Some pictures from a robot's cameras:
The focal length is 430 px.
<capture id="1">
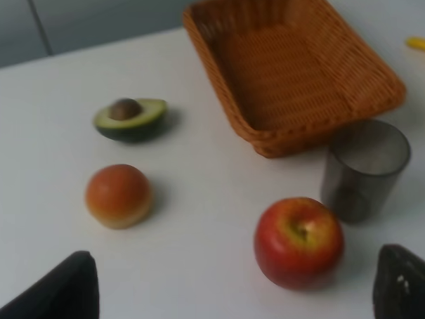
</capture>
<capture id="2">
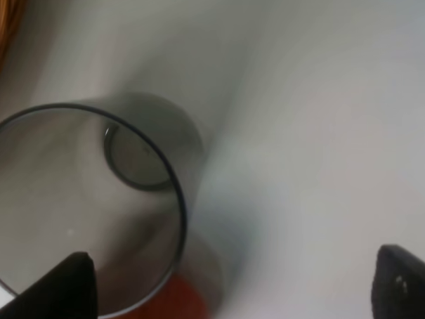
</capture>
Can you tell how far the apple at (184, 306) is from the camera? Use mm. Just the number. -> 219
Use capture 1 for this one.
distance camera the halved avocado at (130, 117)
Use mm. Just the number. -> 504
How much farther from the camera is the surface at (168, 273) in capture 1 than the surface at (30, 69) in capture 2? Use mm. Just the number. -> 192
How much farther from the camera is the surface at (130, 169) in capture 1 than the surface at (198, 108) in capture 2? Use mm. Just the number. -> 223
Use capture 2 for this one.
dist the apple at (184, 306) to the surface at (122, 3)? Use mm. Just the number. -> 156
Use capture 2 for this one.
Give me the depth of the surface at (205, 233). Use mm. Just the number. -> 235
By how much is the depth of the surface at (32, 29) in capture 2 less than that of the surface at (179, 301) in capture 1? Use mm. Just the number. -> 179
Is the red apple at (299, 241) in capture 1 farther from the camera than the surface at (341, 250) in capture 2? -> yes
